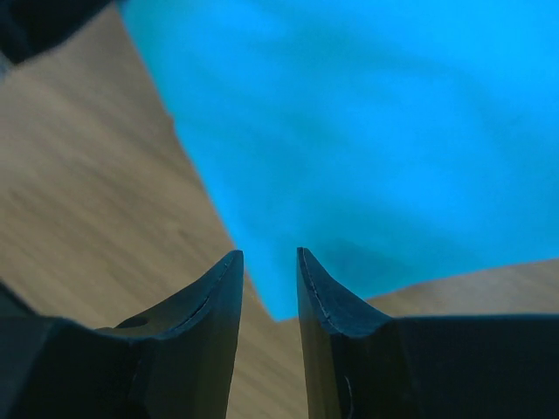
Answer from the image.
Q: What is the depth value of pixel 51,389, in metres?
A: 0.033
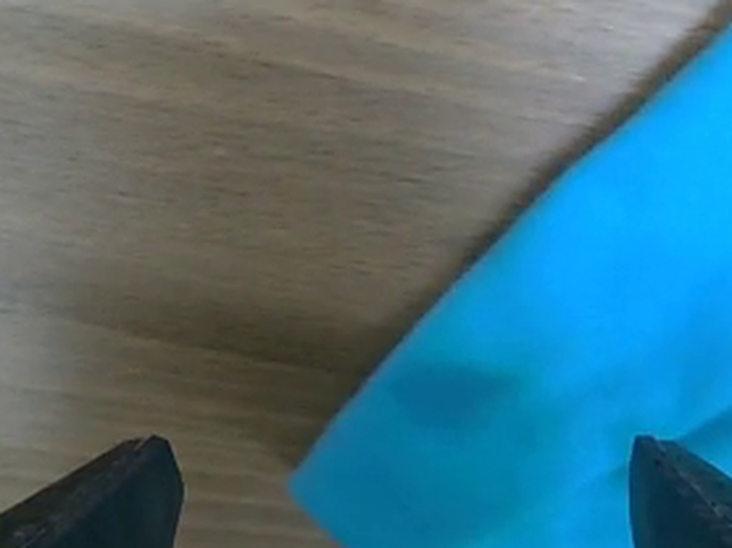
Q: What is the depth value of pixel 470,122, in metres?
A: 0.167
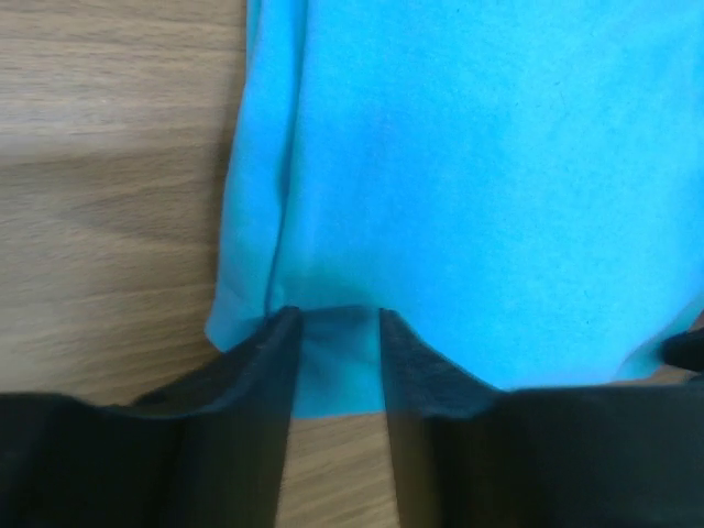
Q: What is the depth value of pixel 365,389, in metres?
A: 0.162
